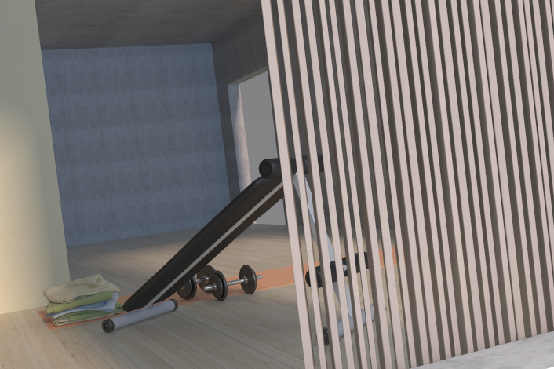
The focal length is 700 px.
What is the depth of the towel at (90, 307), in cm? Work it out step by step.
Edge pixels: (52, 317), (118, 294)
Physical size: about 39.9 cm
Size in pixels = sqrt((118 - 52)^2 + (317 - 294)^2) = 70 px
Depth = focal length * physical size / size in pixels = 700 * 39.9 / 70 = 399.0 cm
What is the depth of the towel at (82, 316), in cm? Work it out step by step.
Edge pixels: (52, 321), (122, 309)
Physical size: about 40.9 cm
Size in pixels = sqrt((122 - 52)^2 + (321 - 309)^2) = 71 px
Depth = focal length * physical size / size in pixels = 700 * 40.9 / 71 = 403.2 cm
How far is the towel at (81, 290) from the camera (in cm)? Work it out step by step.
Edge pixels: (45, 297), (111, 283)
Physical size: about 38.8 cm
Size in pixels = sqrt((111 - 45)^2 + (297 - 283)^2) = 67 px
Depth = focal length * physical size / size in pixels = 700 * 38.8 / 67 = 405.4 cm
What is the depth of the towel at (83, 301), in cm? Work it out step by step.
Edge pixels: (45, 308), (112, 296)
Physical size: about 38.4 cm
Size in pixels = sqrt((112 - 45)^2 + (308 - 296)^2) = 68 px
Depth = focal length * physical size / size in pixels = 700 * 38.4 / 68 = 395.3 cm
